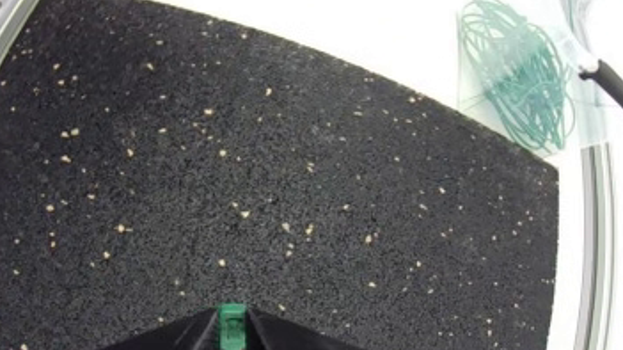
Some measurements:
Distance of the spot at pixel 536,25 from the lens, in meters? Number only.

0.282

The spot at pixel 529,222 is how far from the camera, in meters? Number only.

0.390

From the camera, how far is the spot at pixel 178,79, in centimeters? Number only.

30.9

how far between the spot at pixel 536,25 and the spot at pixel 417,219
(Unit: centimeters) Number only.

19.8

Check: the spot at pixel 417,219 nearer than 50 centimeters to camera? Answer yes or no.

Yes.

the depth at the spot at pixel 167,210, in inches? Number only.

10.8

